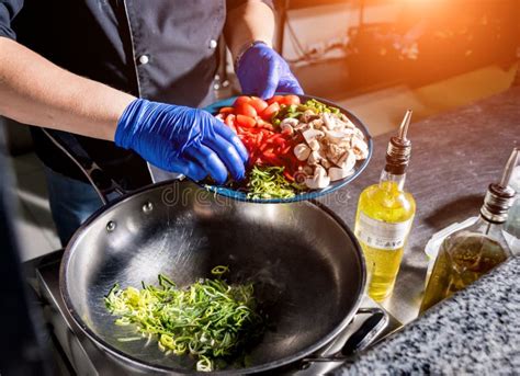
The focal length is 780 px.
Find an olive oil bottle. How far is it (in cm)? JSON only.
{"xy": [387, 217], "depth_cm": 112.8}
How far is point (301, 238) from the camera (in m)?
1.220
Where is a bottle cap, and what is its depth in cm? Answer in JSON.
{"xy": [399, 148], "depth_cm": 106.5}
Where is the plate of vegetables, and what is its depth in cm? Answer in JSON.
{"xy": [292, 147], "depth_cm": 128.9}
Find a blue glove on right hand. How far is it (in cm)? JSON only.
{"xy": [181, 140], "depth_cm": 127.3}
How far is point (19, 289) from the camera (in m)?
0.650
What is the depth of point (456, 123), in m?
1.646
